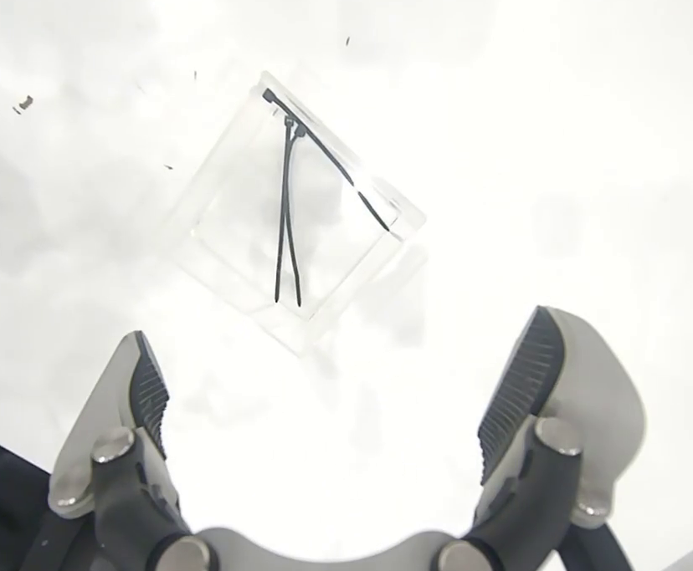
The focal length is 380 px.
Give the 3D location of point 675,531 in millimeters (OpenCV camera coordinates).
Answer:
(233, 176, 268)

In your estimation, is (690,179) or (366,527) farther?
(366,527)

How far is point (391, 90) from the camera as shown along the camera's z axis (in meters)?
0.20

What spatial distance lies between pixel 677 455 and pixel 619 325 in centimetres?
10.8

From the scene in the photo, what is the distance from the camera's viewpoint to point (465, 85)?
0.20 metres

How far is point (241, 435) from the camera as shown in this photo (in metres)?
0.25

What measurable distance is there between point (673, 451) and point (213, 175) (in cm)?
34.0

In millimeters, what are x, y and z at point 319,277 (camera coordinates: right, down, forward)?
(-17, -4, 221)

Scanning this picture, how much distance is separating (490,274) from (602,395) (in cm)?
14.8

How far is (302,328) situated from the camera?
229 millimetres

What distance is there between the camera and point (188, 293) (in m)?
0.22

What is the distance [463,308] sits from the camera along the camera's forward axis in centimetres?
22.8

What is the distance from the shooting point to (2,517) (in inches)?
20.85

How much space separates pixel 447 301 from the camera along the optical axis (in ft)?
0.74

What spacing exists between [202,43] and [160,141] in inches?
2.07

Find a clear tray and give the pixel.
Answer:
[337, 259]

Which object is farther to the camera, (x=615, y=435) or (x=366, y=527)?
(x=366, y=527)
